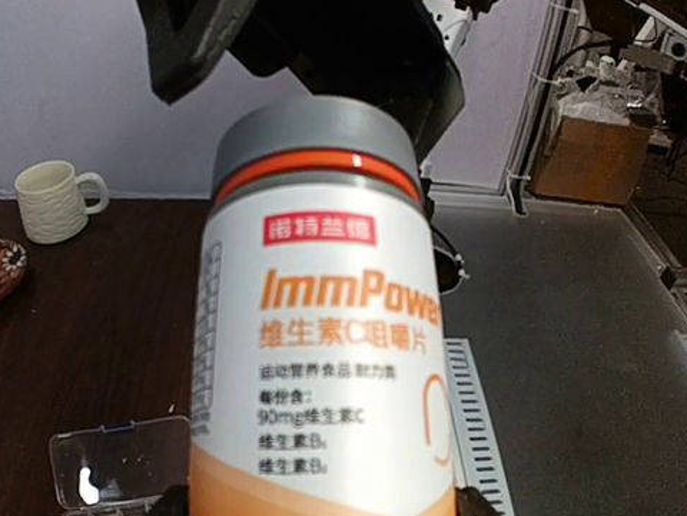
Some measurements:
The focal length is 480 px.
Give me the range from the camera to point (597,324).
~0.567 meters

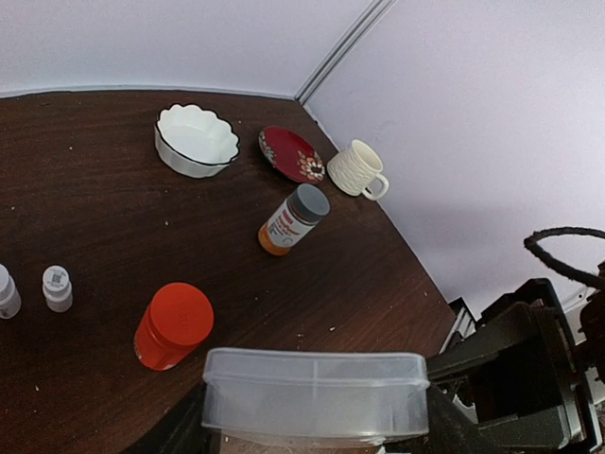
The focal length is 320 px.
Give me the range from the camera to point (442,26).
~0.601 meters

